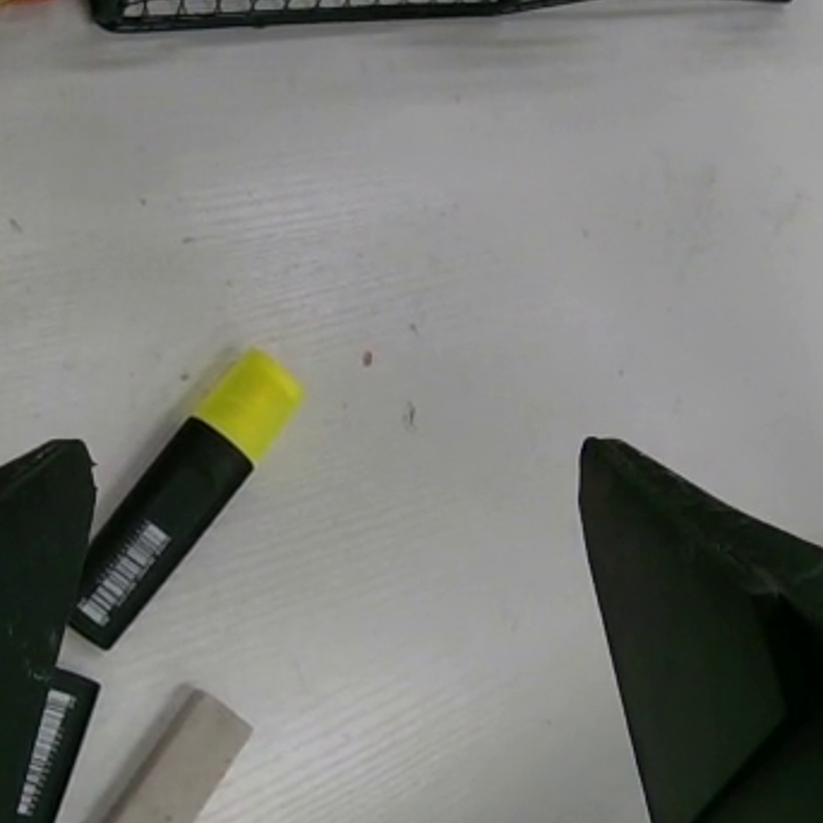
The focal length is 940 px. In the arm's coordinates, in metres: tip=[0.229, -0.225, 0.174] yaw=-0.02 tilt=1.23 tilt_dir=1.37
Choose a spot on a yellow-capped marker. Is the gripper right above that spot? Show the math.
Yellow-capped marker: at (188, 493)
Where the gripper would land: (111, 543)
Gap right in the image ≈ 0.023 m
Gap up in the image ≈ 0.016 m
Image right, in the arm's axes = (cos(yaw), sin(yaw)) = (cos(-0.02), sin(-0.02)) = (1.000, -0.020)
Image up, in the arm's axes = (-sin(yaw), cos(yaw)) = (0.020, 1.000)
Move = gap right · image right + gap up · image up = 0.023 · (1.000, -0.020) + 0.016 · (0.020, 1.000) = (0.023, 0.016) m
Goal = tip + move = (0.229, -0.225) + (0.023, 0.016) = (0.252, -0.209) m
Distance to move = √(0.023² + 0.016²) = 0.028 m
Lined up (within 0.02 m)? 0.028 ≥ 0.02, so no
